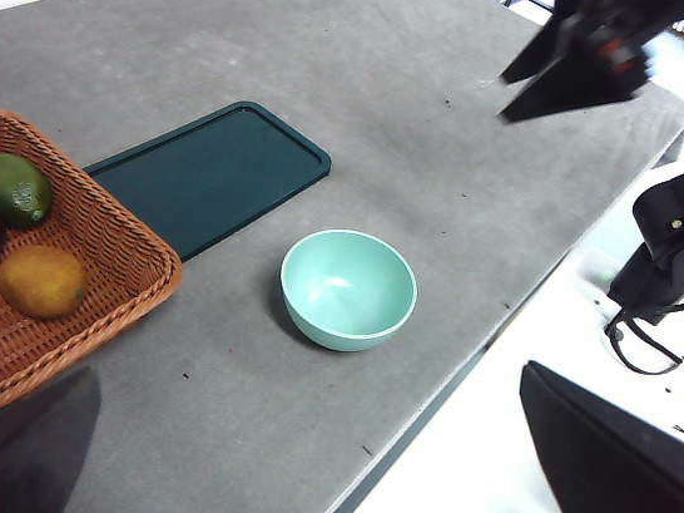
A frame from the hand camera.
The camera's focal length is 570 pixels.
How wide is the yellow-brown fruit where the fingers would close on it? Answer: 0.068 m
Tell which is farther away: the green fruit or the desk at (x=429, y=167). Answer: the desk
Hey, which is nearer the camera, the yellow-brown fruit or the dark green tray? Answer: the yellow-brown fruit
